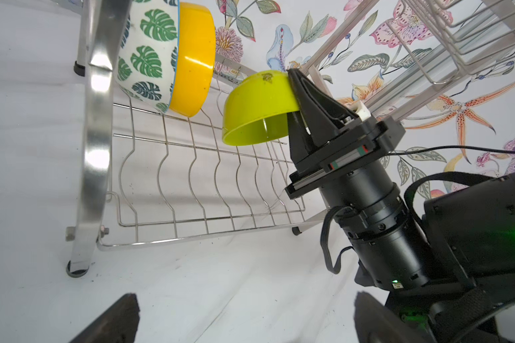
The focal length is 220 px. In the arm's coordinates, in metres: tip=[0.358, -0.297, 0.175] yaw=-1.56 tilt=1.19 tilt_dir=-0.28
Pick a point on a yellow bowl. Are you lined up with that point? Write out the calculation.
Yellow bowl: pixel (195, 59)
Spot straight below the gripper: (136, 336)
Gap right in the picture ≈ -0.037 m, ignoring height (the point only appears right of the landing spot because of the viewpoint)
Gap up in the picture ≈ 0.194 m
Picture right, in the arm's axes = (cos(yaw), sin(yaw)) = (cos(-1.56), sin(-1.56)) = (0.011, -1.000)
Picture up, in the arm's axes = (-sin(yaw), cos(yaw)) = (1.000, 0.011)
Move = gap right * picture right + gap up * picture up = -0.037 * (0.011, -1.000) + 0.194 * (1.000, 0.011) = (0.194, 0.039) m
Goal = tip + move = (0.358, -0.297) + (0.194, 0.039) = (0.552, -0.258) m
Distance to move = sqrt(0.194^2 + 0.039^2) = 0.198 m
Lined up (within 0.02 m)? 0.198 >= 0.02, so no
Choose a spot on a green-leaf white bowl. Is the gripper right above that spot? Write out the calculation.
Green-leaf white bowl: pixel (147, 63)
Spot straight below the gripper: (136, 336)
Gap right in the picture ≈ -0.071 m, ignoring height (the point only appears right of the landing spot because of the viewpoint)
Gap up in the picture ≈ 0.170 m
Picture right, in the arm's axes = (cos(yaw), sin(yaw)) = (cos(-1.56), sin(-1.56)) = (0.011, -1.000)
Picture up, in the arm's axes = (-sin(yaw), cos(yaw)) = (1.000, 0.011)
Move = gap right * picture right + gap up * picture up = -0.071 * (0.011, -1.000) + 0.170 * (1.000, 0.011) = (0.169, 0.073) m
Goal = tip + move = (0.358, -0.297) + (0.169, 0.073) = (0.527, -0.224) m
Distance to move = sqrt(0.169^2 + 0.073^2) = 0.184 m
Lined up (within 0.02 m)? 0.184 >= 0.02, so no
